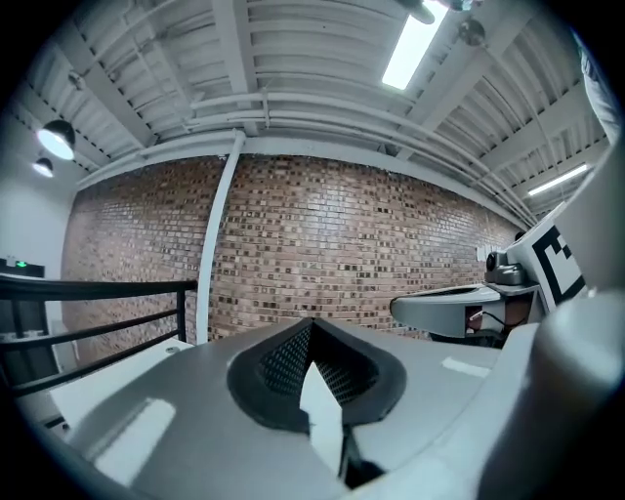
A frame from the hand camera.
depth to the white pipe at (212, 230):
1067 mm.
